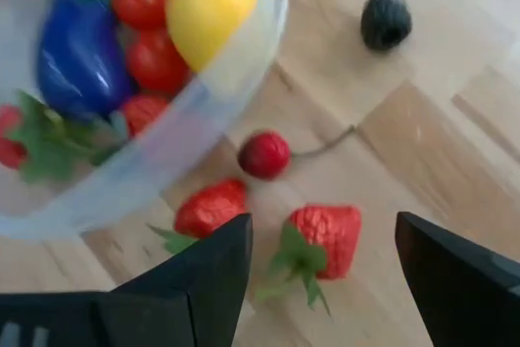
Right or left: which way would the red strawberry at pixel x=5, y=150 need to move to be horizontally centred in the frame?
right
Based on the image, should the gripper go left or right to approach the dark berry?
right
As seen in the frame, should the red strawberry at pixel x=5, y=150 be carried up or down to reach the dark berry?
up
